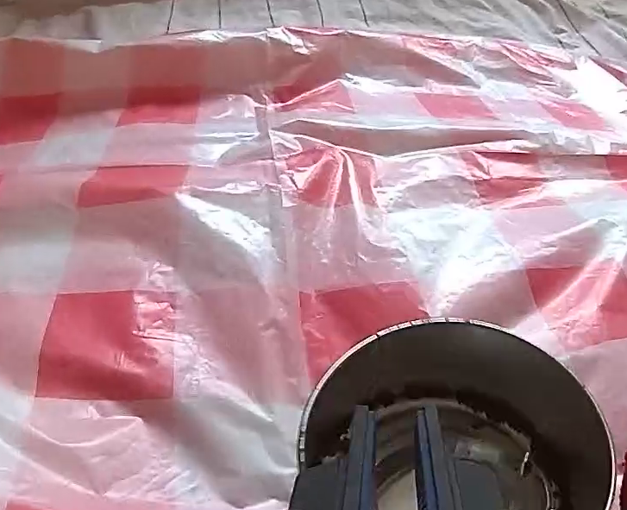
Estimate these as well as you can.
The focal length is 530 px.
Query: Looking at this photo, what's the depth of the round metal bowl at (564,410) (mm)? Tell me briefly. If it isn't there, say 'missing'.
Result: 161 mm from the camera.
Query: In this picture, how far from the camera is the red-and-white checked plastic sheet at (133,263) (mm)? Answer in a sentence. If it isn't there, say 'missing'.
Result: The depth is 235 mm.
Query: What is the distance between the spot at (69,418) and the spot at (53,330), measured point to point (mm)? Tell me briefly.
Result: Around 44 mm, point to point.
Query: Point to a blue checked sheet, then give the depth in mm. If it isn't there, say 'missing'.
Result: missing
